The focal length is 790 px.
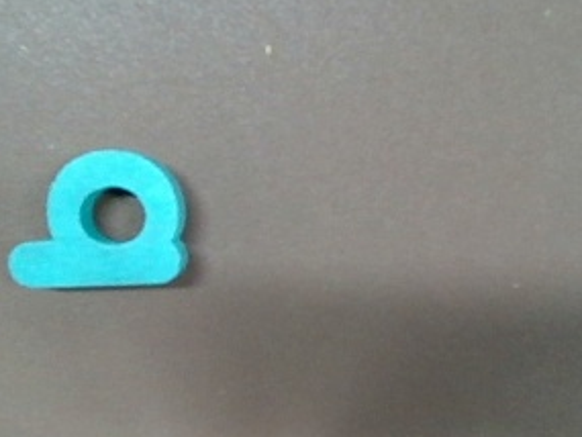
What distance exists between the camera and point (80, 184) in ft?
0.47

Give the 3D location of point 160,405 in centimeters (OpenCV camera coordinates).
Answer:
(-2.6, 3.7, 15.3)

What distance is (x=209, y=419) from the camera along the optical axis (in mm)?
153

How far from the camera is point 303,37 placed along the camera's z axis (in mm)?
146

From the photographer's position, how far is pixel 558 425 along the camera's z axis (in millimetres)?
148

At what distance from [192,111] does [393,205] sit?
0.134 ft

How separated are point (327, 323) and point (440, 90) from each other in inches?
1.88

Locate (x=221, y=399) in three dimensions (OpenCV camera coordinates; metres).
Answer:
(-0.014, 0.035, 0.152)

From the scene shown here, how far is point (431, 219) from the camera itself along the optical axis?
147mm

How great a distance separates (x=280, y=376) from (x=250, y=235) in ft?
0.09

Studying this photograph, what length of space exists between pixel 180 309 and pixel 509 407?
2.59 inches

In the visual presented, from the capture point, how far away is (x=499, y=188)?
5.72 inches

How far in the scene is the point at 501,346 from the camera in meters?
0.15

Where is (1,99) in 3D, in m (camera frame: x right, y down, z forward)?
(-0.055, -0.022, 0.151)

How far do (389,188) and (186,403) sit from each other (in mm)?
57

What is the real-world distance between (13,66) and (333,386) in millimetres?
86

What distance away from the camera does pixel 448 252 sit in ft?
0.48

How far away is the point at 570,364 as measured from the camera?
0.15 meters
